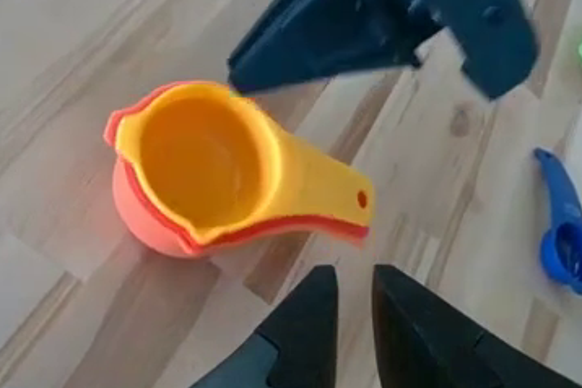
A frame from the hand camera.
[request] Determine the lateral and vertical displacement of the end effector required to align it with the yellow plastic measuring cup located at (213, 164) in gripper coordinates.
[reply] 6.2 centimetres left / 2.2 centimetres down
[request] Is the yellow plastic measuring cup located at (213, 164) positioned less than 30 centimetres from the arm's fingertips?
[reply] yes
